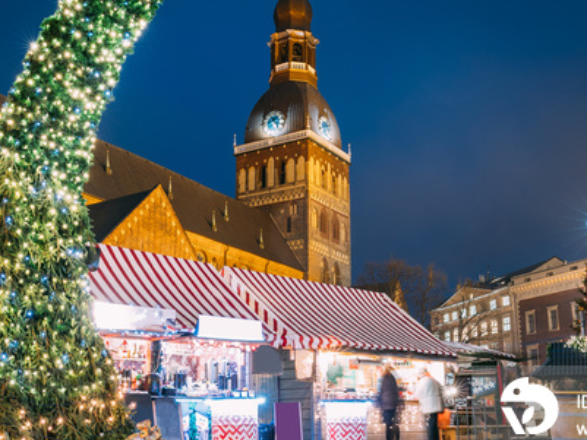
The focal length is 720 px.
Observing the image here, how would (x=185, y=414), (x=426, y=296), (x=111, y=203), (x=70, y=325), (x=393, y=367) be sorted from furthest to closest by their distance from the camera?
(x=426, y=296) → (x=111, y=203) → (x=393, y=367) → (x=185, y=414) → (x=70, y=325)

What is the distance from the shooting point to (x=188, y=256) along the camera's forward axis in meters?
33.7

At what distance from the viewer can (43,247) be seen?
698 cm

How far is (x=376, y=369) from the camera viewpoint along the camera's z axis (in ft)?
56.6

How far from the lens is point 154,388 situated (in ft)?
39.1

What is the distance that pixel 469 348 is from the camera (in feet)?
71.7

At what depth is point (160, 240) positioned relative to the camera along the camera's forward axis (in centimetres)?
3183

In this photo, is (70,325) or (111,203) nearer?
(70,325)

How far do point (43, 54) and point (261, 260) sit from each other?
4408cm

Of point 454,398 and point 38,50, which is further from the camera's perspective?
point 454,398

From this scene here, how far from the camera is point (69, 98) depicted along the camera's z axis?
23.8 feet

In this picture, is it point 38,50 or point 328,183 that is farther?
point 328,183

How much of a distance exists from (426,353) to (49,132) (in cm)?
1274

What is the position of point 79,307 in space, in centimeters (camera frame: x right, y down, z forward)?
(-217, 89, 723)

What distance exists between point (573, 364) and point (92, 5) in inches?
472

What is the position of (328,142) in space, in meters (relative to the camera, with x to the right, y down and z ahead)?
(2.97, -6.65, 62.09)

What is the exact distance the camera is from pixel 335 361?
15.9 meters

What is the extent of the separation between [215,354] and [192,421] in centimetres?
208

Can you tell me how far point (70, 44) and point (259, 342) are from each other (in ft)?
27.0

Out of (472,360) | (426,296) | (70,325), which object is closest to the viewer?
(70,325)

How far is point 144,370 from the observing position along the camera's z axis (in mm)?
13212

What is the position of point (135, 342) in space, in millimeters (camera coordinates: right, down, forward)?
(-2925, 2271, 13281)

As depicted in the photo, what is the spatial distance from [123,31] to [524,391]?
30.4 feet
